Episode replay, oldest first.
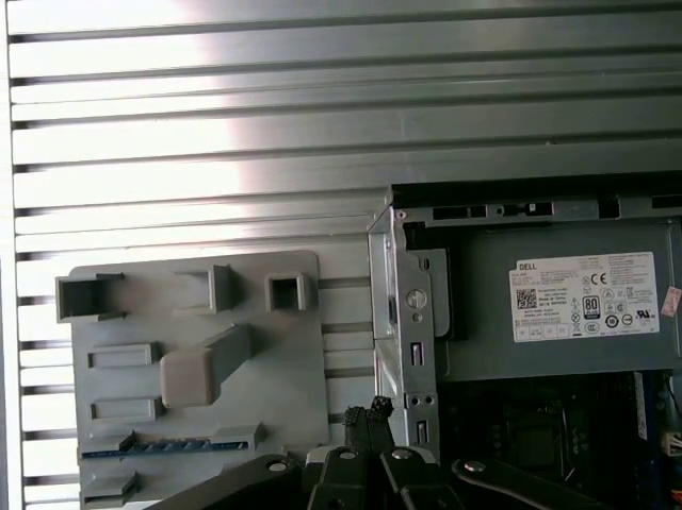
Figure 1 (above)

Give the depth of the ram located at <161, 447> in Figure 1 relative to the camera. 353 mm.
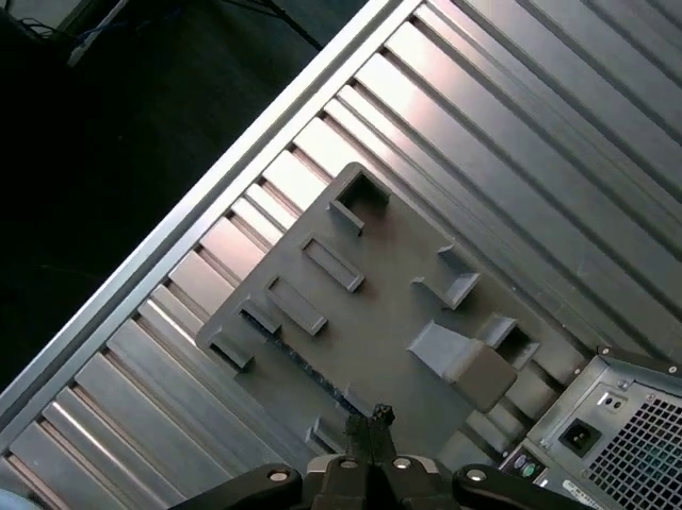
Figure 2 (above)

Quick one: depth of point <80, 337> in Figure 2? 362 mm.
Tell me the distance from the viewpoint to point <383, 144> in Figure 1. 379 mm.
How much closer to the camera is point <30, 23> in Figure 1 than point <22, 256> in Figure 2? 828 mm.
